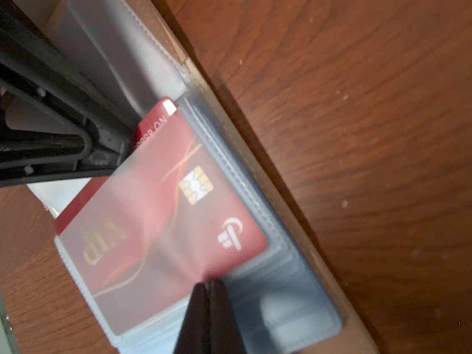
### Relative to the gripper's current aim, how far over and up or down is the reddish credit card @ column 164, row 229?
left 1.9 centimeters and up 1.3 centimeters

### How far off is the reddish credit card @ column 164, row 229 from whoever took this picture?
about 10.6 centimeters

